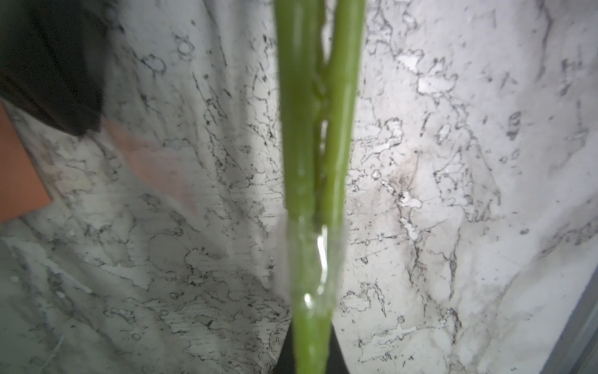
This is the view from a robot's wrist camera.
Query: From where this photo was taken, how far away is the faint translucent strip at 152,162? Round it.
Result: 4 inches
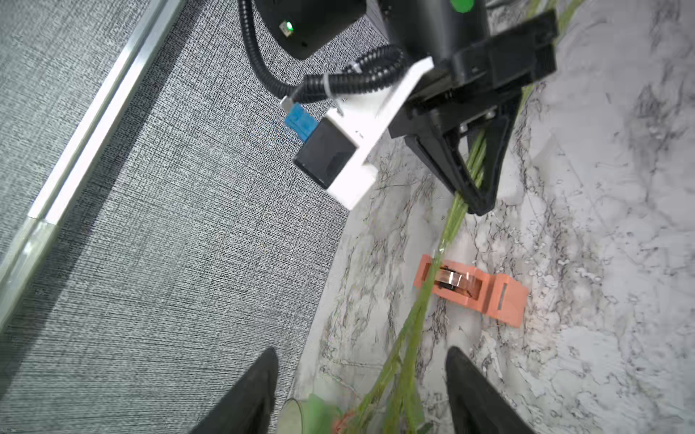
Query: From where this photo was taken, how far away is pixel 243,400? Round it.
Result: 3 inches
